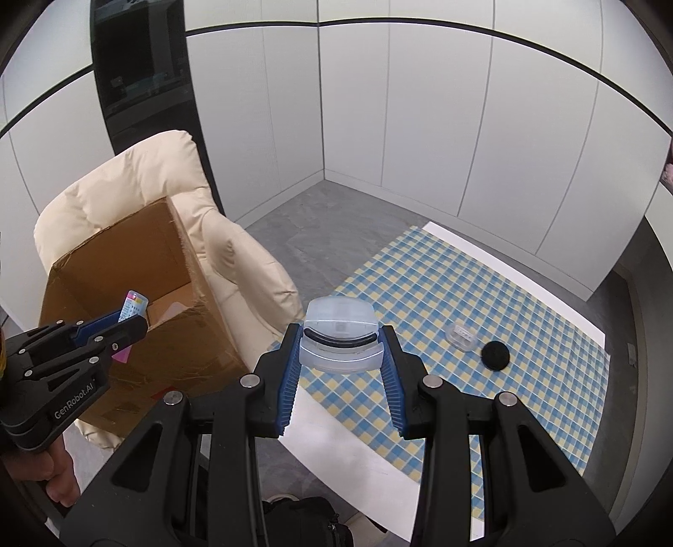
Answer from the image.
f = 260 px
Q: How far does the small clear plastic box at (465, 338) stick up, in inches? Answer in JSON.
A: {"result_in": 0.7}
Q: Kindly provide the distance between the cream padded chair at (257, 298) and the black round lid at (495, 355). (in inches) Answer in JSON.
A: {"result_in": 16.4}
